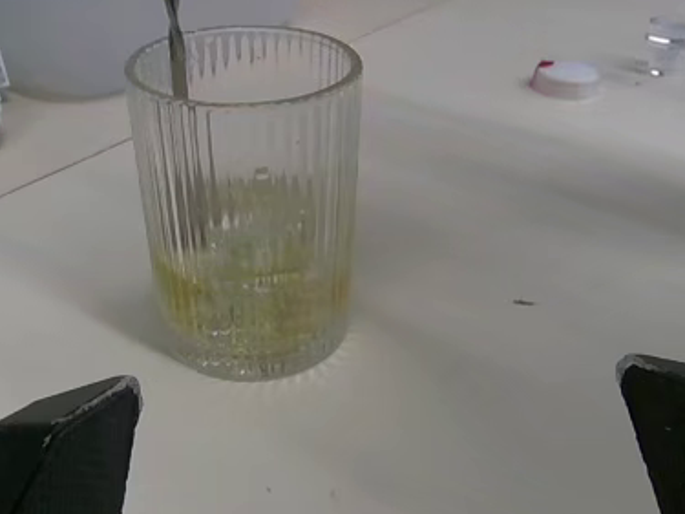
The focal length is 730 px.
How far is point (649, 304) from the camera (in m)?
0.27
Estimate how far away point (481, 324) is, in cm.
26.4
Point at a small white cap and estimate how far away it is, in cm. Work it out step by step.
Position in the image: (572, 81)
Endpoints: (532, 78), (600, 82)
Span in the image = sqrt((600 - 532)**2 + (82 - 78)**2) = 68 px
Actual span ~ 3.9 cm
Depth = focal length * actual span / span in the image = 730 * 3.9 / 68 = 41.9 cm
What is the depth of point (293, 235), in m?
0.20
